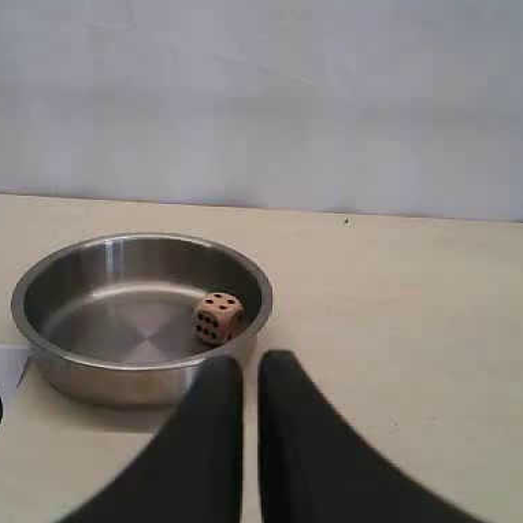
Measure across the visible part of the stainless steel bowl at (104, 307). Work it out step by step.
Actual size ≈ 16.1 cm
Edge pixels: (14, 320), (266, 320)
Apparent size = 266 - 14 = 252 px
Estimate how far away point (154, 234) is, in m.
0.545
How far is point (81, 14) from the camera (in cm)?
61.8
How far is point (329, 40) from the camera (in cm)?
61.8
